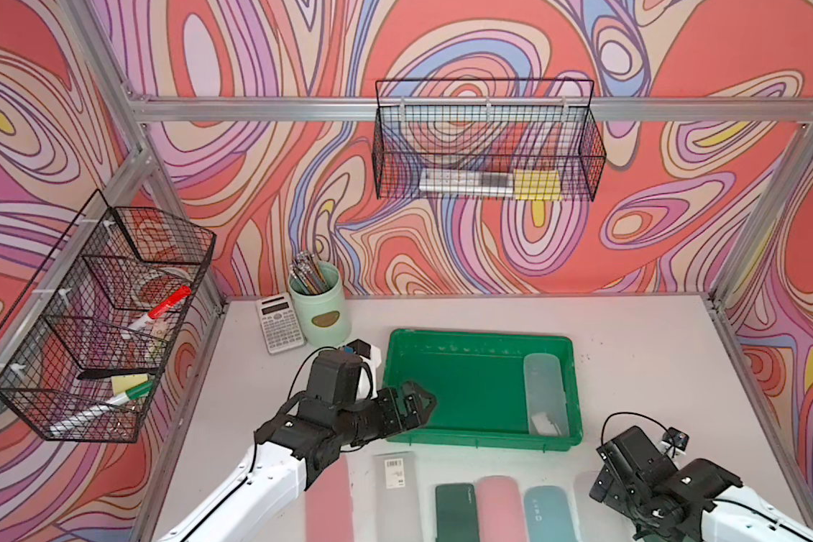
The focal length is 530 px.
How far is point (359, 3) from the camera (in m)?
0.820
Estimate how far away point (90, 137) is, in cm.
83.6
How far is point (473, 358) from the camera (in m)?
1.126
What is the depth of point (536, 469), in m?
0.957
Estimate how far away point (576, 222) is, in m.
1.130
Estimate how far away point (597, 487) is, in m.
0.792
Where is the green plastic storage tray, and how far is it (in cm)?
(476, 379), 110.2 cm
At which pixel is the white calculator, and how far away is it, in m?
(280, 328), 1.155 m
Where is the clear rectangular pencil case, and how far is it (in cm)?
(398, 494), 91.2 cm
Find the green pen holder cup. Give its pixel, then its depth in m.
(315, 289), 1.067 m
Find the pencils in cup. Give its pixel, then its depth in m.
(304, 269), 1.043 m
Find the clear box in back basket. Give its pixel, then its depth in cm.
(436, 182), 83.3 cm
